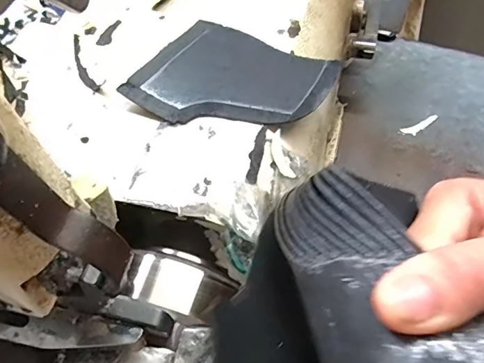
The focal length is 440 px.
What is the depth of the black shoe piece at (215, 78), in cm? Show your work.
Edge pixels: (116, 89), (341, 62)
Actual size ~ 14.4 cm
Size in pixels = sqrt((341 - 116)**2 + (89 - 62)**2) = 227 px
Depth = focal length * actual size / size in pixels = 440 * 14.4 / 227 = 27.9 cm
